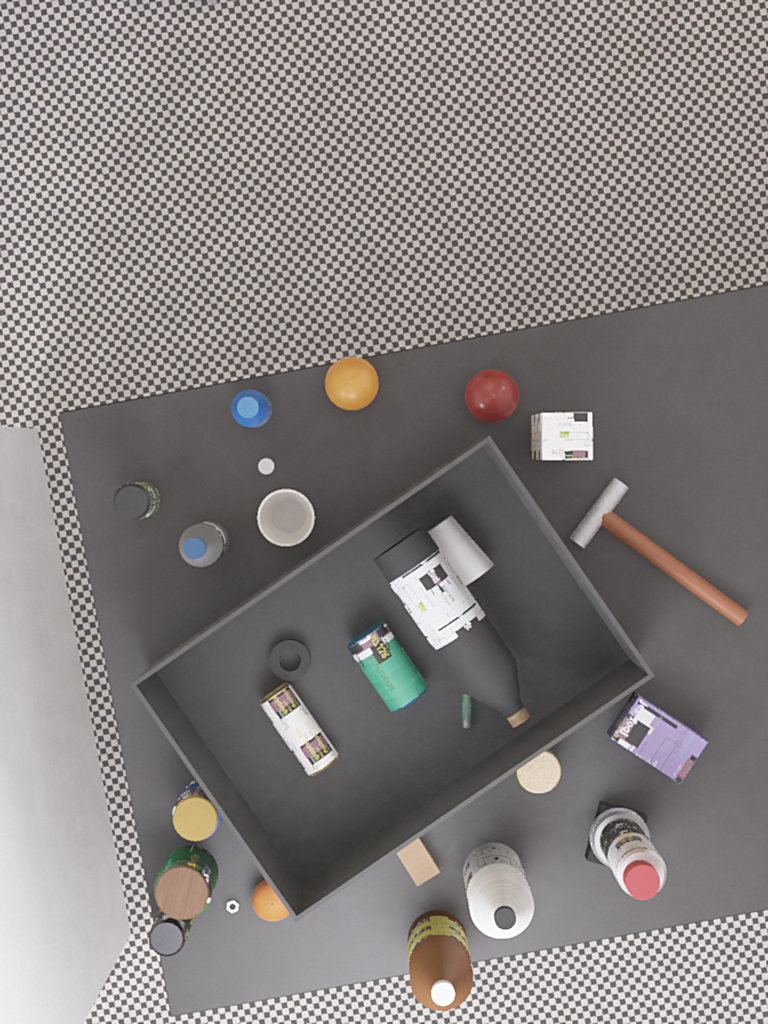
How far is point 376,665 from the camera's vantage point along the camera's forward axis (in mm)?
2981

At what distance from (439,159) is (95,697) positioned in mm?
1156

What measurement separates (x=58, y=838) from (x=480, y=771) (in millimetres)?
712

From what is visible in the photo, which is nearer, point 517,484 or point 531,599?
point 517,484

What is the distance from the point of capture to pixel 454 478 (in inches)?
119.60

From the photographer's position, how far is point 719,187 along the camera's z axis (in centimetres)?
371.5

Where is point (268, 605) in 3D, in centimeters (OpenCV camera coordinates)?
(-17.1, 13.8, 304.3)

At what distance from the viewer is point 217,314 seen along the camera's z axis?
3.722 metres

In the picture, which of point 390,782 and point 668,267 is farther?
point 668,267

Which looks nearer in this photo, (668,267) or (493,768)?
(493,768)

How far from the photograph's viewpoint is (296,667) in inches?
119.91

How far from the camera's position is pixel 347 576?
9.980ft

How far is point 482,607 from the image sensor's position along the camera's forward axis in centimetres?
304.3

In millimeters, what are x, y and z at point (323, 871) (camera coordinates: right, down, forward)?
(-89, 530, 3036)

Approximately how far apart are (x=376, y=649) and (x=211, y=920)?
19.00 inches

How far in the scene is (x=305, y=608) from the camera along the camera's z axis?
3.043m

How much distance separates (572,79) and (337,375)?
102.5 centimetres

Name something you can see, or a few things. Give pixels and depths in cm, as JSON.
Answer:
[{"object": "bottle", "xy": [251, 408], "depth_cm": 289.0}, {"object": "hammer", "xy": [650, 550], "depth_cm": 301.8}]
